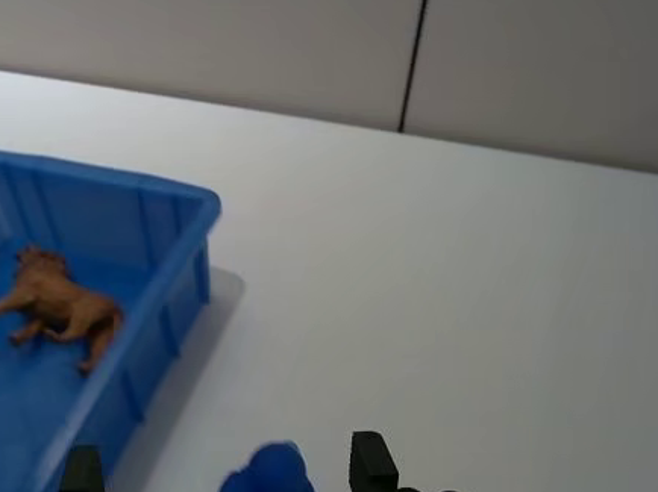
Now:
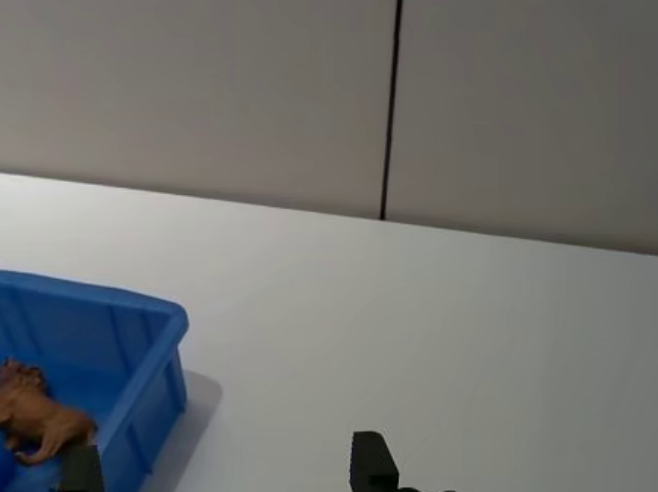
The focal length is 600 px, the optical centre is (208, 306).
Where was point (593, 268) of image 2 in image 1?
[609, 187]
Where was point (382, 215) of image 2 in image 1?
[401, 127]
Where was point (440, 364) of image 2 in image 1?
[459, 268]
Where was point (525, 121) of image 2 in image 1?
[558, 32]
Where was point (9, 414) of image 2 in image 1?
[35, 295]
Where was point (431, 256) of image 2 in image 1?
[450, 169]
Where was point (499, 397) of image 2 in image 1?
[516, 300]
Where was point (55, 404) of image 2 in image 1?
[81, 288]
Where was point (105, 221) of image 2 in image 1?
[118, 123]
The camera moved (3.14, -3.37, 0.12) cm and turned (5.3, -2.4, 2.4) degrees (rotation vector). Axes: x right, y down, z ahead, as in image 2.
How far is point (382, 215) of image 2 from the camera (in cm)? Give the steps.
Same point in image 1: (401, 127)
Lens distortion: small
With the camera's turn undone = (401, 127) rotated by (-5.3, 2.4, -2.4) degrees = (418, 176)
Disparity in y = 176 - 215 = -39 px
Pixels from centre = 176 - 306 = -130 px
Depth = (focal length · move down - pixels from centre · move ahead) / disparity = (600 · (-3.37) - (-130) · 0.12) / (-39) = (-2022 - (-15.6)) / (-39) = -2006.4 / (-39) = 51.4 cm
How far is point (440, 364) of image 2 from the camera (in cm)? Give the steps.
Same point in image 1: (459, 268)
Lens distortion: small
With the camera's turn undone = (459, 268) rotated by (-5.3, 2.4, -2.4) degrees = (488, 312)
Disparity in y = 312 - 364 = -52 px
Pixels from centre = 312 - 306 = 6 px
Depth = (focal length · move down - pixels from centre · move ahead) / disparity = (600 · (-3.37) - 6 · 0.12) / (-52) = (-2022 - 0.72) / (-52) = -2022.72 / (-52) = 38.9 cm
